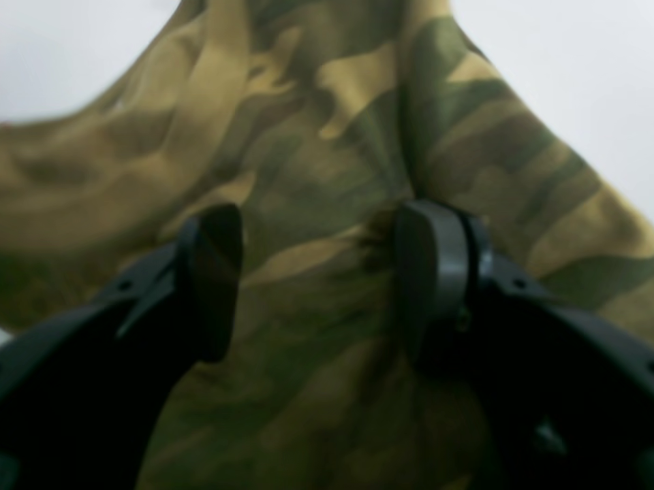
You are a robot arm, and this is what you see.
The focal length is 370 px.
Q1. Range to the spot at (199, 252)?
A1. around 8.6 cm

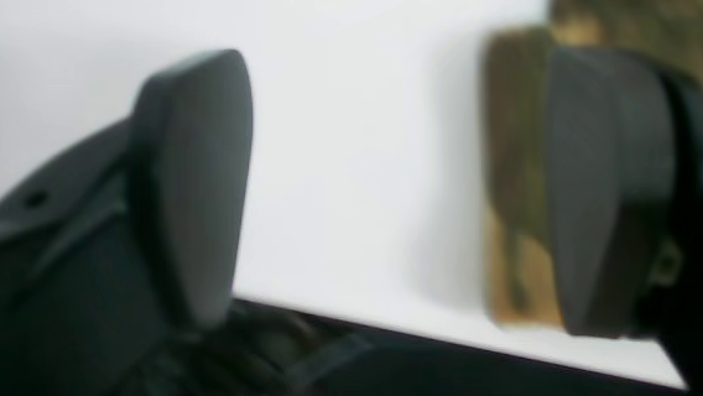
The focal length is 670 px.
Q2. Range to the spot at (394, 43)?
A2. around 20.5 cm

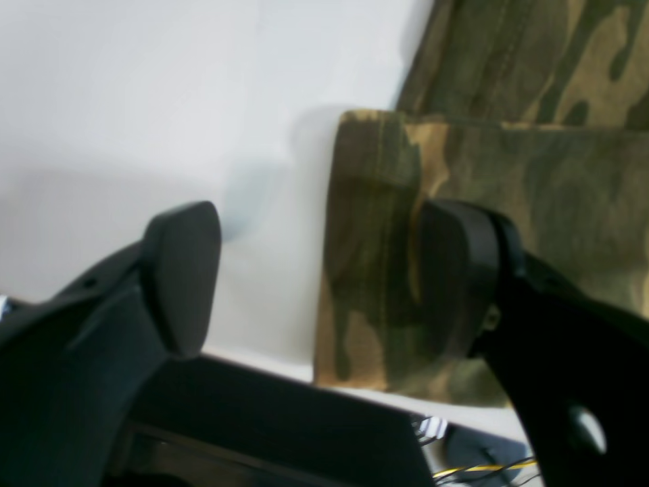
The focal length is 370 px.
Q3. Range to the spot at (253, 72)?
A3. around 11.5 cm

